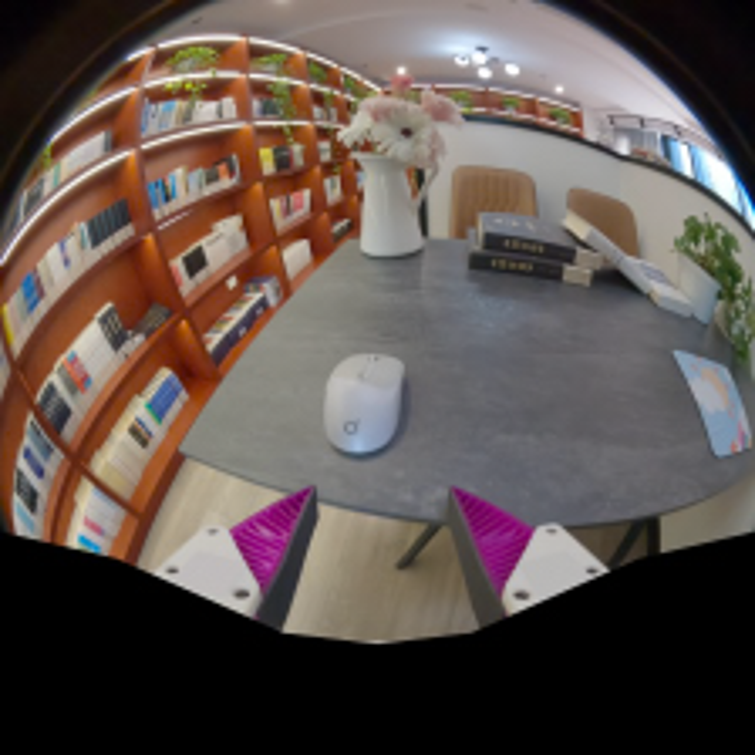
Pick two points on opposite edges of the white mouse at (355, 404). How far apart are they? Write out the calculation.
Actual size ≈ 6.1 cm
Opposite edges: (325, 404), (399, 404)
Apparent size = 399 − 325 = 74 px
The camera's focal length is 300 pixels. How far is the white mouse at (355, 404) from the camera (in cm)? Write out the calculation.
Distance from the camera = focal length × actual size ÷ apparent size = 300 × 6.1 ÷ 74 = 24.7 cm
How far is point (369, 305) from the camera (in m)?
0.407
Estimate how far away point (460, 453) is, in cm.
22.6
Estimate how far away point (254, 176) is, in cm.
131.9
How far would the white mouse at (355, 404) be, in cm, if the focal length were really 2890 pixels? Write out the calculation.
Distance from the camera = focal length × actual size ÷ apparent size = 2890 × 6.1 ÷ 74 = 238.2 cm
